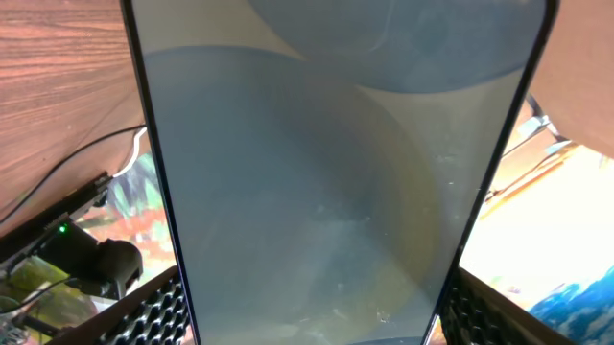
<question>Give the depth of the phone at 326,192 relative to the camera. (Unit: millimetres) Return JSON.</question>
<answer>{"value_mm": 74}</answer>
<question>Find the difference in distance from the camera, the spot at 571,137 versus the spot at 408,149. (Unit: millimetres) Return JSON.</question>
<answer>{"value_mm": 716}</answer>
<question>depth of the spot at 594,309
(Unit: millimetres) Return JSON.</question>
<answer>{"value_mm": 1162}</answer>
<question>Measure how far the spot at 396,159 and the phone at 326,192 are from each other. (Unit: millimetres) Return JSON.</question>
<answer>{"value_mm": 18}</answer>
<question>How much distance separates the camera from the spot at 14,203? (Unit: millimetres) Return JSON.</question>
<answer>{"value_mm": 362}</answer>
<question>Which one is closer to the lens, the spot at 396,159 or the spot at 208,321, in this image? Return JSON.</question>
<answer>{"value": "spot at 396,159"}</answer>
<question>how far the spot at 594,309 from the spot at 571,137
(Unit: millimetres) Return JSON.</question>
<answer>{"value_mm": 818}</answer>
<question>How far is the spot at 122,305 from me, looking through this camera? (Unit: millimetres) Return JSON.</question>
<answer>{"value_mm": 66}</answer>
